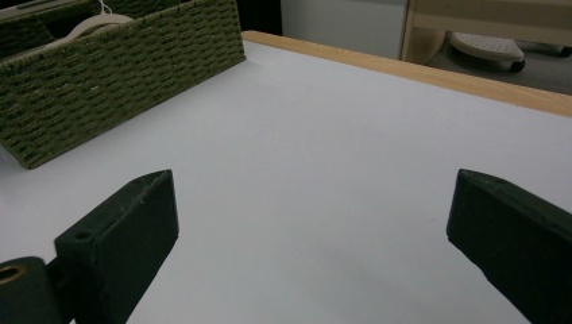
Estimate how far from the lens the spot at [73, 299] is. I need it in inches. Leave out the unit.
2.4
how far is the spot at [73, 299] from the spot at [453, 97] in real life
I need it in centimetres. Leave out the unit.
42.9
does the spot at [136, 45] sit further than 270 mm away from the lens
yes
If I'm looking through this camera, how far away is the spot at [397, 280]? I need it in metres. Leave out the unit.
0.214
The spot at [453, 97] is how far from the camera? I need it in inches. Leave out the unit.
15.0
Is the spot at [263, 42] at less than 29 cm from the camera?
no
